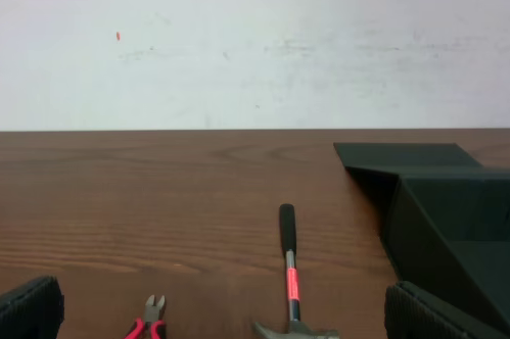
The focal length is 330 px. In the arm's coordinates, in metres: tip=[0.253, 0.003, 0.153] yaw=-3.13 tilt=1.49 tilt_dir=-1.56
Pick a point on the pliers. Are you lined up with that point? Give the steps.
Pliers: at (151, 322)
Going straight down, the gripper lands: below the image
Offset right in the image ≈ -0.062 m
Offset up in the image ≈ 0.106 m
Image right, in the arm's axes = (cos(yaw), sin(yaw)) = (cos(-3.13), sin(-3.13)) = (-1.000, -0.012)
Image up, in the arm's axes = (-sin(yaw), cos(yaw)) = (0.012, -1.000)
Move = offset right × image right + offset up × image up = -0.062 × (-1.000, -0.012) + 0.106 × (0.012, -1.000) = (0.063, -0.105) m
New position = tip + move = (0.253, 0.003) + (0.063, -0.105) = (0.316, -0.102) m
Distance to move = √(0.063² + (-0.105)²) = 0.122 m
Lined up (within 0.02 m)? 0.122 ≥ 0.02, so no
